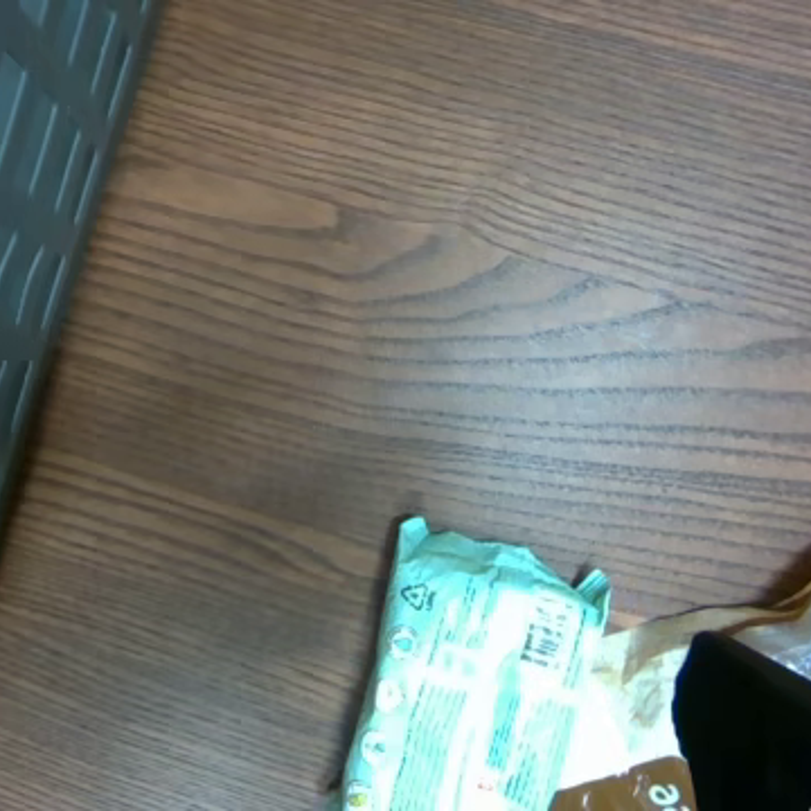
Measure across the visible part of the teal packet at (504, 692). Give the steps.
Real span ≈ 7.0 cm
Opposite edges: (377, 662), (575, 709)
Span in the image = √((575 - 377)² + (709 - 662)²) = 204 px
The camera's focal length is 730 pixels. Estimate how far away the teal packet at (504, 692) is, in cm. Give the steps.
Depth = focal length × real span / span in the image = 730 × 7.0 / 204 = 25.0 cm
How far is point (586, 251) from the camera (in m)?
0.275
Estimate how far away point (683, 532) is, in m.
0.275
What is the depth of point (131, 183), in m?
0.286
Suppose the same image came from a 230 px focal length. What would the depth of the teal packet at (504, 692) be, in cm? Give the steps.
Depth = focal length × real span / span in the image = 230 × 7.0 / 204 = 7.9 cm
